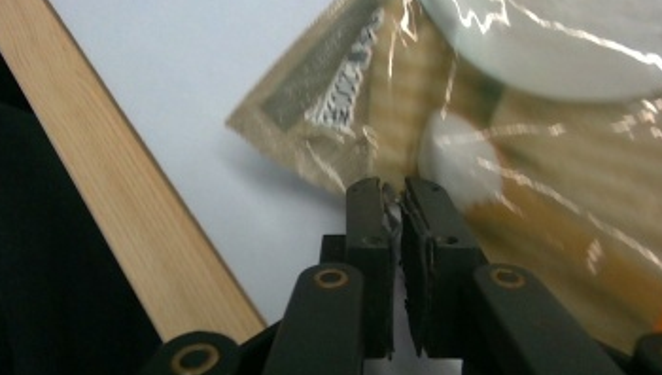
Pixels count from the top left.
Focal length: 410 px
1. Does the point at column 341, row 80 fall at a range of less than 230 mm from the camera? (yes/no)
Yes
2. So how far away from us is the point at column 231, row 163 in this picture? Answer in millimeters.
134 mm
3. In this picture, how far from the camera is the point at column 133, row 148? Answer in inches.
5.7 in
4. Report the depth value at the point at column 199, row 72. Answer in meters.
0.148 m
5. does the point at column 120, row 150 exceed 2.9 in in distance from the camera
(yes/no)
Yes
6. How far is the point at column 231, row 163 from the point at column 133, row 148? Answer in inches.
1.5 in
